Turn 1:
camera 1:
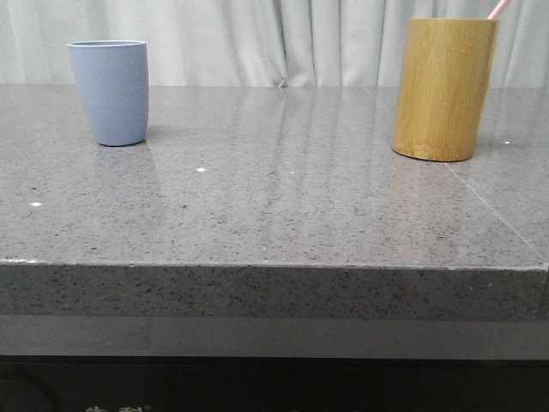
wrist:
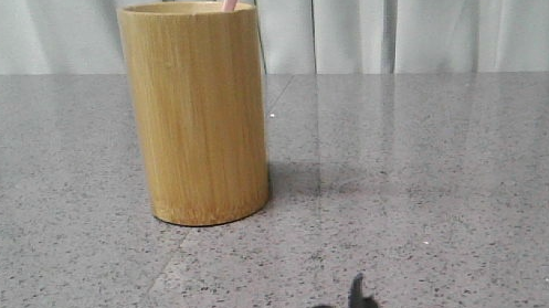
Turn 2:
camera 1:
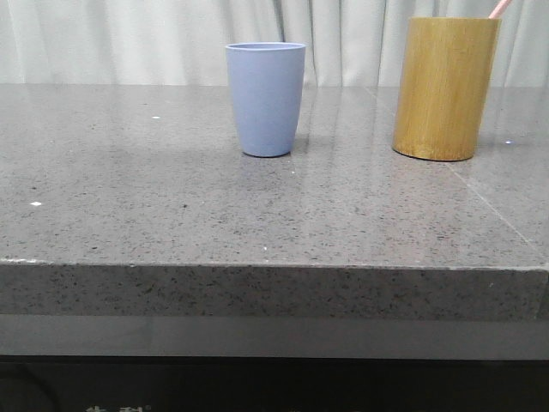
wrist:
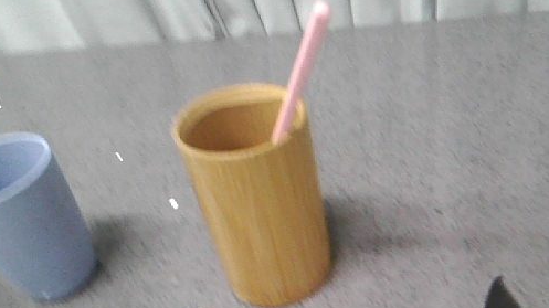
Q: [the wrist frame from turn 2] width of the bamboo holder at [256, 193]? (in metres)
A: about 0.075 m
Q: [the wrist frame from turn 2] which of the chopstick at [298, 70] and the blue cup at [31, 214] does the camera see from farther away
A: the blue cup
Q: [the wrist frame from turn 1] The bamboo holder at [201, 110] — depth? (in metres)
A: about 0.321 m
